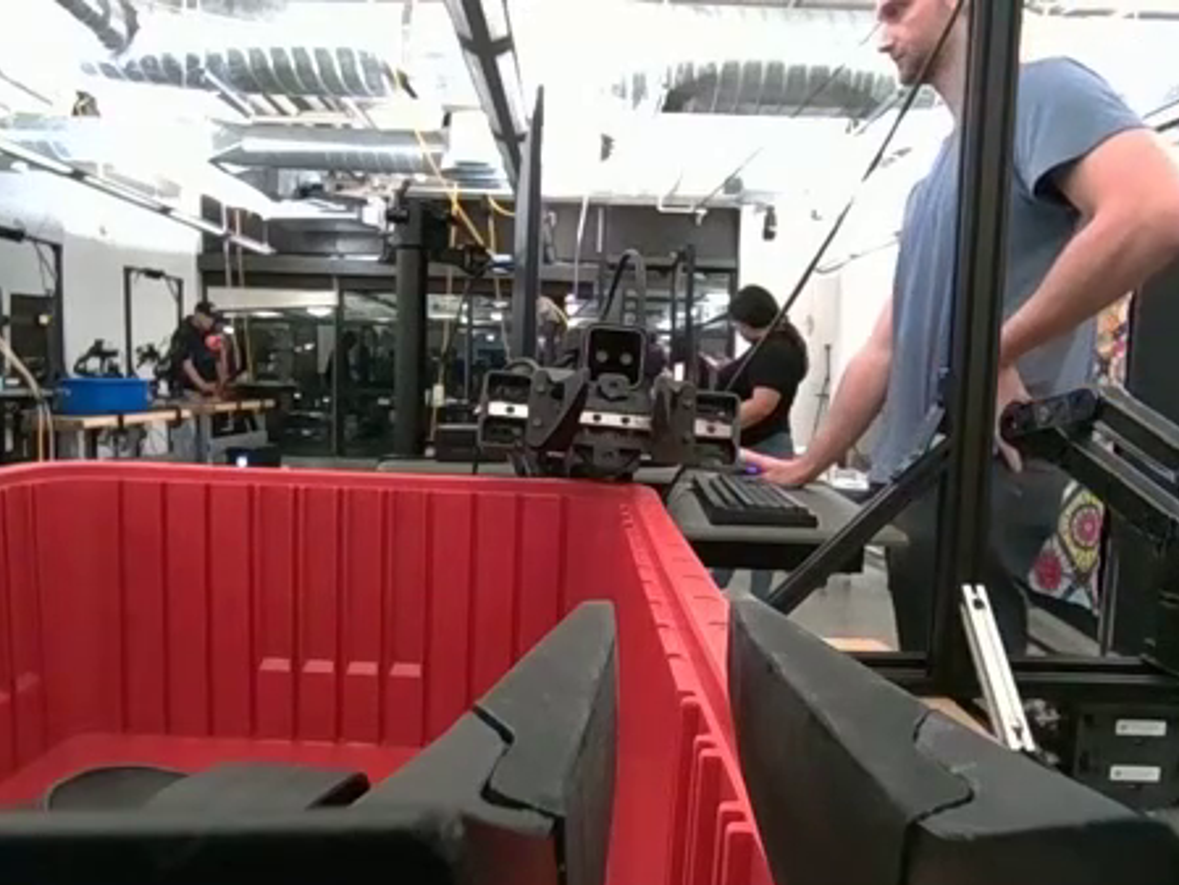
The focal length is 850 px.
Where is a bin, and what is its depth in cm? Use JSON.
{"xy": [19, 626], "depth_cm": 57.0}
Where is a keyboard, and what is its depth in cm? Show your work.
Position in the image: (744, 500)
Edge pixels: (699, 501), (796, 501)
Size in the image = 796 - 699 = 97 px
True size: about 15.9 cm
Depth = focal length * true size / size in the image = 850 * 15.9 / 97 = 139.3 cm
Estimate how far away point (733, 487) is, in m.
1.541
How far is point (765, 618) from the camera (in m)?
0.100
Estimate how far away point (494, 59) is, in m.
3.555
